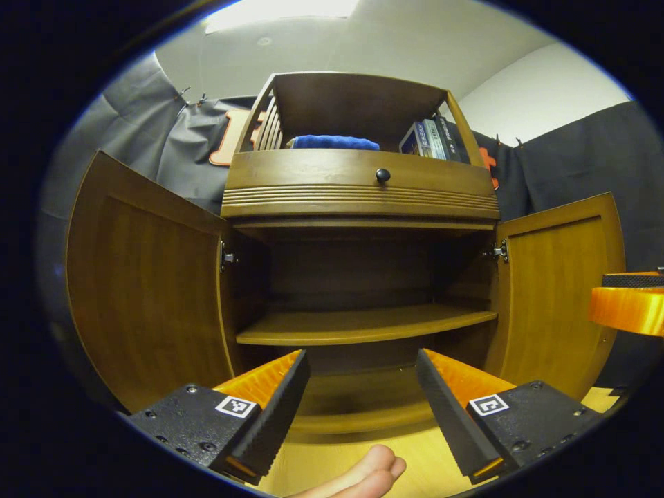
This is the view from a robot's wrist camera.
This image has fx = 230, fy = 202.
Operator: How far apart, point to point, are the point at 510,227 and the point at 416,282 in centimetres?
Robot: 36.5 centimeters
Operator: From where the camera stands, is the point at 416,282 or the point at 510,227 closer?
Robot: the point at 510,227
Operator: Which would the camera see as farther away: the shoe cabinet at 362,187 or the point at 270,399?
Robot: the shoe cabinet at 362,187
Operator: What's the distance from my viewpoint to the point at 487,187 in centimetres?
Robot: 36.1 centimeters
Operator: How far does the camera sit from the point at 286,361 in centimetres?
Robot: 12.8 centimeters
